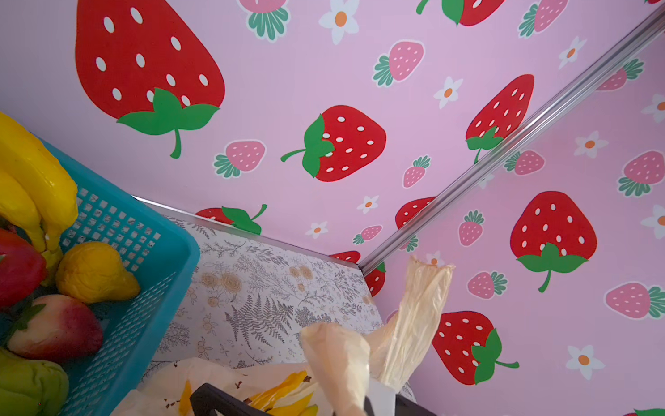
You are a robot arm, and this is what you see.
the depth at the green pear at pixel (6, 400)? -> Close to 0.238 m.
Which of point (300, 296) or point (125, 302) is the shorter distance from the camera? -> Going with point (125, 302).
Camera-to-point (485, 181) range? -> Looks like 0.815 m.
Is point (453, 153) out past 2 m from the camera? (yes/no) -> No.
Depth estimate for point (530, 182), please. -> That's 0.732 m.
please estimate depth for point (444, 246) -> I'd estimate 0.838 m.
